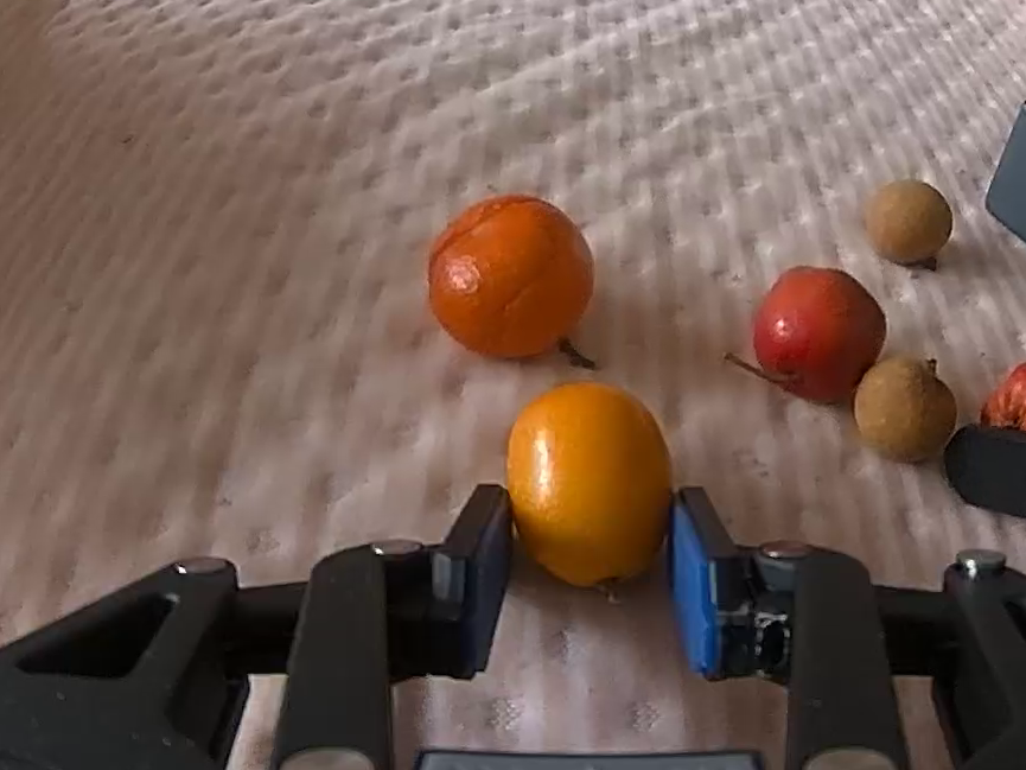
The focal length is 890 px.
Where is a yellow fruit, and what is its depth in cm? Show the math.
Location: (590, 465)
Opposite edges: (571, 383), (610, 581)
Size in the image = sqrt((610 - 571)^2 + (581 - 383)^2) = 202 px
Actual size: about 3.6 cm
Depth = focal length * actual size / size in the image = 890 * 3.6 / 202 = 15.9 cm
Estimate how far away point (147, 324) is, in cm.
20.1
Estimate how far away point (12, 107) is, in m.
0.264
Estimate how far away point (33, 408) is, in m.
0.177
